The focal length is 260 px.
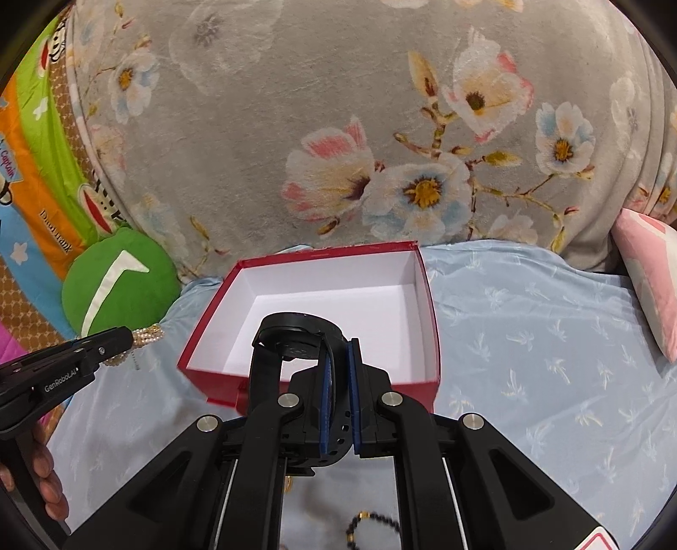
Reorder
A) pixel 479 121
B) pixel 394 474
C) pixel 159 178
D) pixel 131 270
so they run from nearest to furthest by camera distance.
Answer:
pixel 394 474 < pixel 479 121 < pixel 159 178 < pixel 131 270

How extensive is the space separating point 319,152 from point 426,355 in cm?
35.1

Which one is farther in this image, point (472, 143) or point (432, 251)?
point (432, 251)

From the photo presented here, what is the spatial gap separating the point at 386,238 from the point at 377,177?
0.454ft

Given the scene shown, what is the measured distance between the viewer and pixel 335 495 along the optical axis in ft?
0.70

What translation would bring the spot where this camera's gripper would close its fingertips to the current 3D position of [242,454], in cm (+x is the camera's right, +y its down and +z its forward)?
(-2.4, 0.4, -8.0)

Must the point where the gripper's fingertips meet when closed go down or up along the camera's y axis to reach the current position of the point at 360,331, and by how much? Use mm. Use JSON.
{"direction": "down", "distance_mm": 36}

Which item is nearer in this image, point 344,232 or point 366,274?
point 366,274

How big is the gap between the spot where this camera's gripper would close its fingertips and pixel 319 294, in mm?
359

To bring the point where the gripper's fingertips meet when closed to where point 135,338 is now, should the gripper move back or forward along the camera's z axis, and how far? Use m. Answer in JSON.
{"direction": "forward", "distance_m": 0.034}

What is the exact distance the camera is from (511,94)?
27.4cm

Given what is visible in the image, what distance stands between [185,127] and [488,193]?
1.899 feet

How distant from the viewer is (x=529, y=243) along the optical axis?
0.47m

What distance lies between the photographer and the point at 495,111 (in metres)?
0.30

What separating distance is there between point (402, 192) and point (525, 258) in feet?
0.90

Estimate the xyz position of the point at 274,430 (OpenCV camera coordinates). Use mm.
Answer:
(-17, 39, 61)

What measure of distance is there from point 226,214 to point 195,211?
0.08 m

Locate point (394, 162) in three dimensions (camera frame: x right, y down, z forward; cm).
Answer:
(9.1, -20.6, 40.4)

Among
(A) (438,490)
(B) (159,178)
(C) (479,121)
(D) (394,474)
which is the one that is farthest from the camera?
(B) (159,178)

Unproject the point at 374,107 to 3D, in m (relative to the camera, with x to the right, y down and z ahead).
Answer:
(0.052, -0.272, 0.334)

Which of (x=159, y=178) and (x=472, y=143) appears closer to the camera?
(x=472, y=143)

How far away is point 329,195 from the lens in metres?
0.46

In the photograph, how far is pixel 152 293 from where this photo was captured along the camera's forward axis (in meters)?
0.55

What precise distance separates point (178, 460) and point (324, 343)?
0.261 feet

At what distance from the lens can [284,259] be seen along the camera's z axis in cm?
45.4

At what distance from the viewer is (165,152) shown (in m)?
0.39

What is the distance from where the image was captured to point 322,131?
1.200 feet
